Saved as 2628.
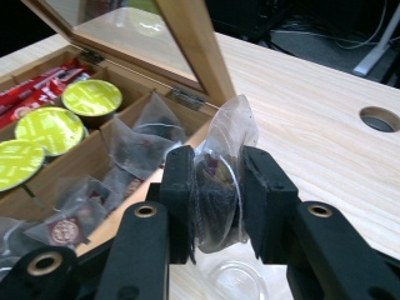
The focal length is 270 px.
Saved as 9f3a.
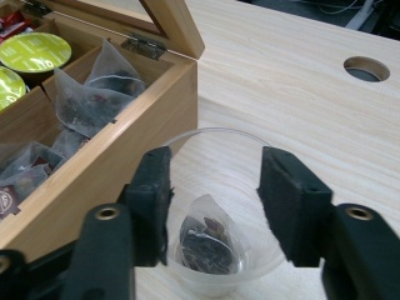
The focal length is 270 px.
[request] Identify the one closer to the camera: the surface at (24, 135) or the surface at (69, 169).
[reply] surface at (69, 169)
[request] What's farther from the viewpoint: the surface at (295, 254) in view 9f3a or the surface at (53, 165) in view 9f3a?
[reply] surface at (53, 165) in view 9f3a
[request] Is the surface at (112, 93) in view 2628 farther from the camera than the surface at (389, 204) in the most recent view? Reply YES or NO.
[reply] YES
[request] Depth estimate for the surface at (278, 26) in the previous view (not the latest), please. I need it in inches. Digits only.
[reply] 76.8
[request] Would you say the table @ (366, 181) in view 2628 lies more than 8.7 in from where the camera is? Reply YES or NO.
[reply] YES
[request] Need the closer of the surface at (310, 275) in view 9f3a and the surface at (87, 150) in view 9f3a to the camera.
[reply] surface at (87, 150) in view 9f3a
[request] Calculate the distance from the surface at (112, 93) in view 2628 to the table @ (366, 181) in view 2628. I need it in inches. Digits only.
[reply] 10.7
